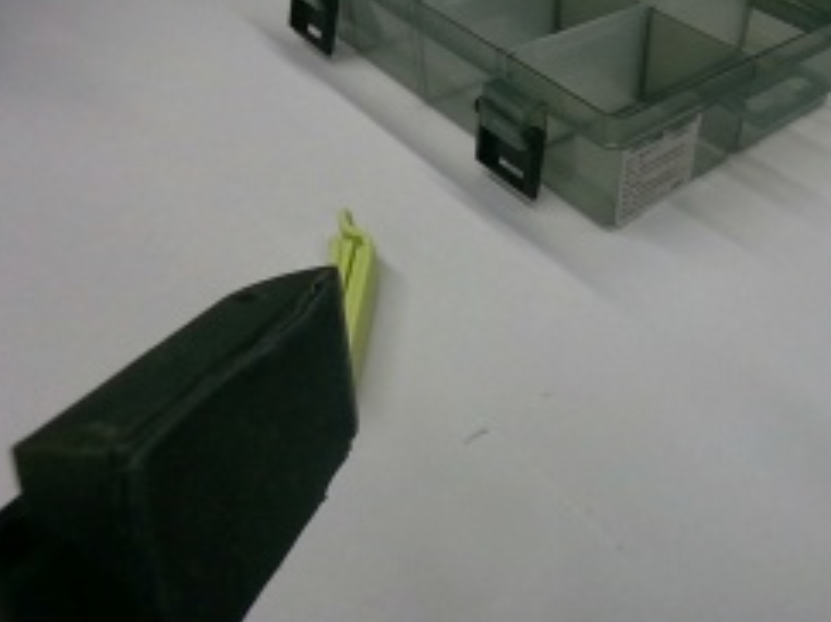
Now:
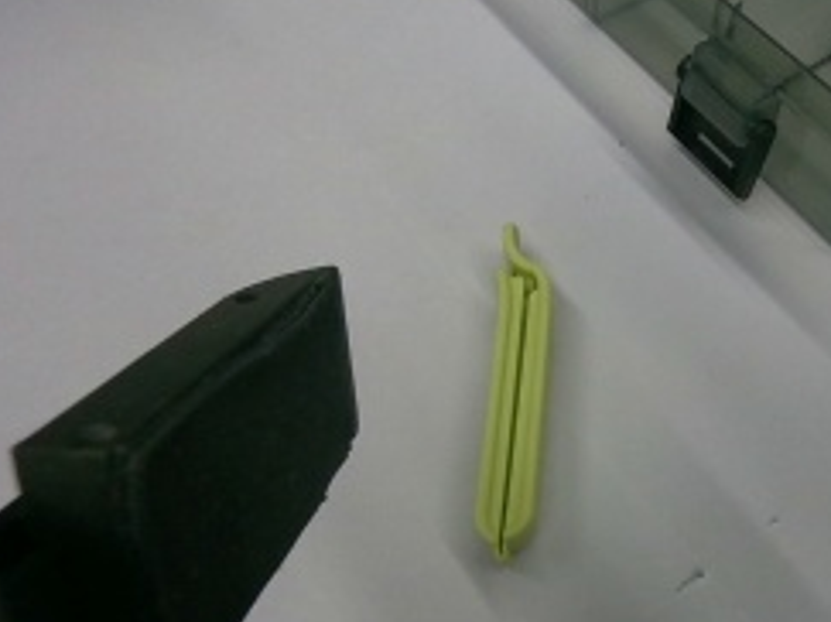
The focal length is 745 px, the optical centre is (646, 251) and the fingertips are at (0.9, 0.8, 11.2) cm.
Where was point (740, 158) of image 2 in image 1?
[524, 164]
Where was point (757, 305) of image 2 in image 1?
[542, 266]
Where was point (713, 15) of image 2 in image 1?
[496, 63]
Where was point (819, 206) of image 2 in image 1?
[591, 202]
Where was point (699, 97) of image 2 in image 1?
[491, 123]
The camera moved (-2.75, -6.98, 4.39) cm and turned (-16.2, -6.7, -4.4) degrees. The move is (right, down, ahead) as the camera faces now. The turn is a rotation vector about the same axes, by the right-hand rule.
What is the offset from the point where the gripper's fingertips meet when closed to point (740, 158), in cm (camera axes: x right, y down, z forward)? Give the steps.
Same point in image 1: (524, 164)
Lens distortion: small
Without the rotation = (524, 164) rotated by (16.2, 6.7, 4.4) degrees = (623, -67)
Shift in y = -67 - 158 = -225 px
Pixels from centre = -67 - 251 = -318 px
Depth = (focal length * move down - pixels from centre * move ahead) / shift = (745 * (-6.98) - (-318) * 4.39) / (-225) = (-5200.1 - (-1396.02)) / (-225) = -3804.08 / (-225) = 16.9 cm
Right of the camera = (x - centre x) * depth / focal length = (740 - 646) * 16.9 / 745 = 2.1 cm
Down from the camera = (y - centre y) * depth / focal length = (158 - 251) * 16.9 / 745 = -2.1 cm
Offset = (right, down, depth) - fingertips = (2.1, -2.1, 16.9) - (0.9, 0.8, 11.2) = (1.2, -2.9, 5.7) cm
Between the fingers? no
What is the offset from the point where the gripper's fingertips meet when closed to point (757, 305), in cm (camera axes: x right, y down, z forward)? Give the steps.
Same point in image 1: (542, 266)
Lens distortion: small
Without the rotation = (542, 266) rotated by (16.2, 6.7, 4.4) degrees = (636, 47)
Shift in y = 47 - 305 = -258 px
Pixels from centre = 47 - 251 = -204 px
Depth = (focal length * move down - pixels from centre * move ahead) / shift = (745 * (-6.98) - (-204) * 4.39) / (-258) = (-5200.1 - (-895.56)) / (-258) = -4304.54 / (-258) = 16.7 cm
Right of the camera = (x - centre x) * depth / focal length = (757 - 646) * 16.7 / 745 = 2.5 cm
Down from the camera = (y - centre y) * depth / focal length = (305 - 251) * 16.7 / 745 = 1.2 cm
Offset = (right, down, depth) - fingertips = (2.5, 1.2, 16.7) - (0.9, 0.8, 11.2) = (1.6, 0.4, 5.5) cm
Between the fingers? no
